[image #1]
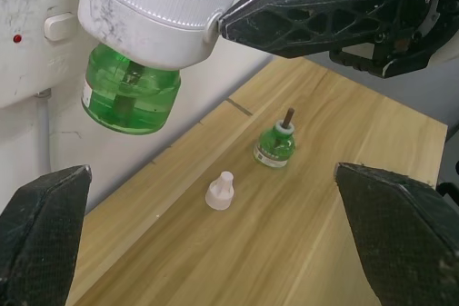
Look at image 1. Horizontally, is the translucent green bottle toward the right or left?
Left.

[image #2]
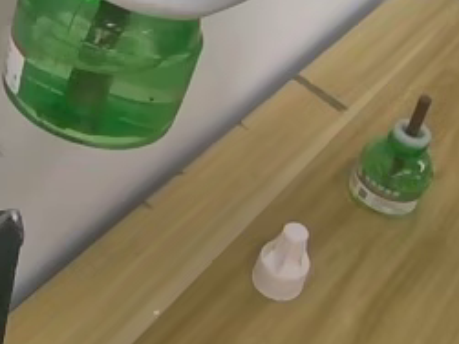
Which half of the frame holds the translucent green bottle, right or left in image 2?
Left.

